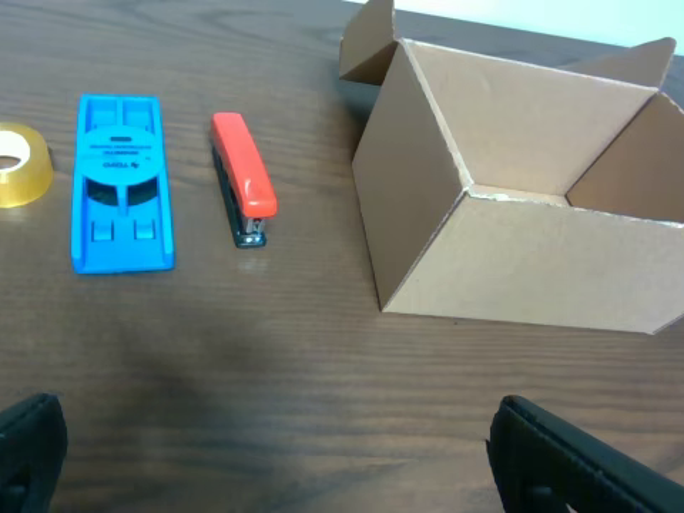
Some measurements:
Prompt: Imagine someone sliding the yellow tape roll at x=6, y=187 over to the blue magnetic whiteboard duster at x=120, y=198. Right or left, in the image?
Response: right

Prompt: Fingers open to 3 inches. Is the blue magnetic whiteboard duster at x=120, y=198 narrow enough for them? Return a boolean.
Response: True

